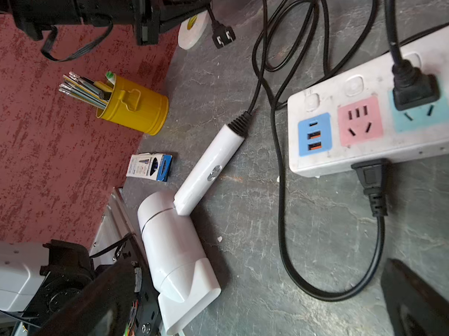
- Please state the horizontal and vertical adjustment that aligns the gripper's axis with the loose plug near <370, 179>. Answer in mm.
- Go 86 mm to the right and 27 mm down.
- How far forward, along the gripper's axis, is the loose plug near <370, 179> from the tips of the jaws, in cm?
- Still 9.6 cm.
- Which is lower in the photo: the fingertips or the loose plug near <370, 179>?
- In the photo, the fingertips appear lower than the loose plug near <370, 179>.
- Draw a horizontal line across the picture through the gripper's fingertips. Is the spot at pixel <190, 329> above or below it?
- In the picture, the spot at pixel <190, 329> is below the gripper's fingertips.
